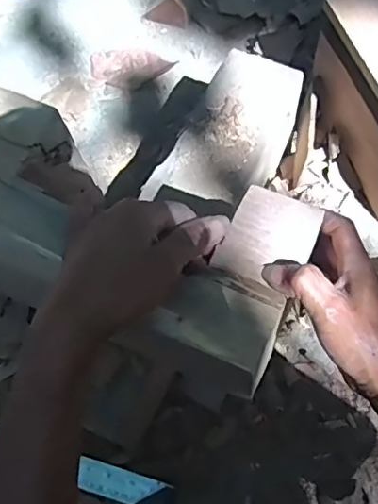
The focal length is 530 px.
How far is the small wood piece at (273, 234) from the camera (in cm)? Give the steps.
Edge pixels: (292, 198), (244, 284)
Physical size ≈ 7.3 cm
Size in pixels = √((292 - 244)² + (284 - 198)²) = 98 px
Depth = focal length · physical size / size in pixels = 530 · 7.3 / 98 = 39.5 cm
